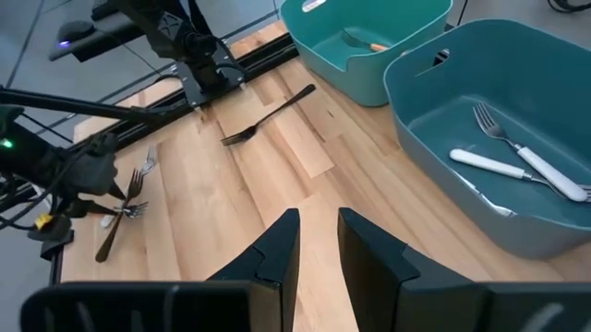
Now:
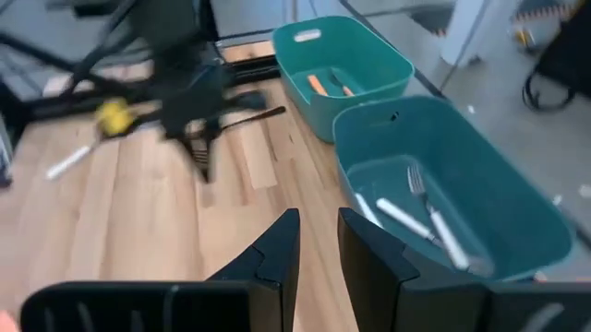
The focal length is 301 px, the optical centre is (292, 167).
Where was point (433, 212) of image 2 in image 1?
[520, 149]
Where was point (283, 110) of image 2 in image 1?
[313, 88]
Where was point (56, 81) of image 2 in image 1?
[83, 126]
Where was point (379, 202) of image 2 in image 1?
[452, 153]
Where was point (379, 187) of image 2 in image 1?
[447, 137]
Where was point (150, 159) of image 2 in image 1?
[195, 175]
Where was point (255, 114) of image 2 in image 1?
[285, 101]
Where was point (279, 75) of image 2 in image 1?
[297, 53]
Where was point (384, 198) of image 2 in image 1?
[457, 148]
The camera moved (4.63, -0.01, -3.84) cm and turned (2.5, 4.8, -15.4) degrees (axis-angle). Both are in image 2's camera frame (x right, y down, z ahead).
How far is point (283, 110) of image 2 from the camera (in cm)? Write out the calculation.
Same point in image 1: (313, 88)
Lens distortion: small
Without the rotation = (313, 88) rotated by (-2.5, -4.8, 15.4) degrees = (306, 107)
Shift in x = 306 - 283 = 23 px
Pixels from centre = 306 - 292 = 14 px
Depth = (focal length * move right - pixels from centre * move ahead) / shift = (301 * 4.63 - 14 * (-3.84)) / 23 = (1393.63 - (-53.76)) / 23 = 1447.39 / 23 = 62.9 cm
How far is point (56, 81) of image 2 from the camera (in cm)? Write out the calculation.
Same point in image 1: (83, 126)
Lens distortion: small
Without the rotation = (83, 126) rotated by (-2.5, -4.8, 15.4) degrees = (64, 77)
Shift in x = 64 - 56 = 8 px, too small to triangulate
Depth ~ 71.5 cm
